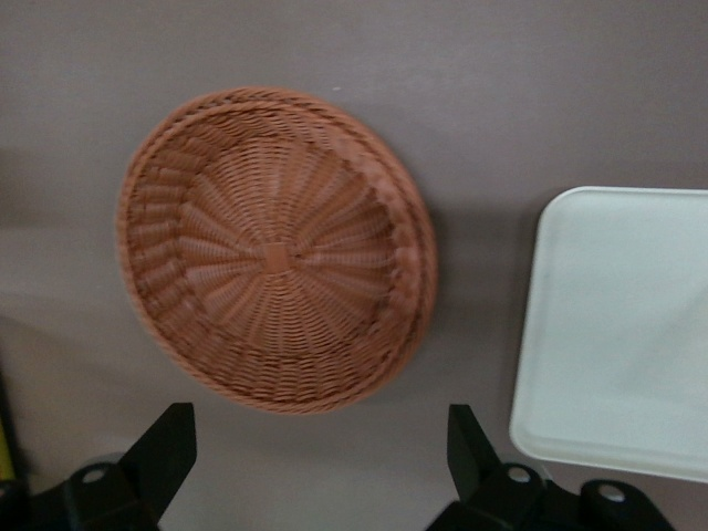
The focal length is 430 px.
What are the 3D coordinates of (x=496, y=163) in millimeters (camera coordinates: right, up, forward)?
(117, 91, 359)

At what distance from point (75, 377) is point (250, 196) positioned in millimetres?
351

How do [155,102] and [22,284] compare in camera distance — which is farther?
[22,284]

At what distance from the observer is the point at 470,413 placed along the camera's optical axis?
0.132 metres

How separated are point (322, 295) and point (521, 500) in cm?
32.7

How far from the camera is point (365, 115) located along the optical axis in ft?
1.206

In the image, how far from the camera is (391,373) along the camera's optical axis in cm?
37.4

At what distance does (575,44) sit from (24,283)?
614mm

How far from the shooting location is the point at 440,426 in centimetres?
44.6

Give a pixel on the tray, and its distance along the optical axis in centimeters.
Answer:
(620, 333), 37.8 centimeters

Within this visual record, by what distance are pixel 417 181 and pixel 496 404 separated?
233 mm

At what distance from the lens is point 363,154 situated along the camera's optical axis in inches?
12.91

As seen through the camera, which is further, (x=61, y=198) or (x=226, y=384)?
(x=61, y=198)

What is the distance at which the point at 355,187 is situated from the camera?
0.375 metres

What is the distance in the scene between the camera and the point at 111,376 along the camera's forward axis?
51.9 cm

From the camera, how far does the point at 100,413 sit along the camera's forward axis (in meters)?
0.542

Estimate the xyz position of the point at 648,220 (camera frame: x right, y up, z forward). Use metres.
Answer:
(0.237, 0.041, 0.346)

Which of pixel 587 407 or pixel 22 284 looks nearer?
pixel 587 407
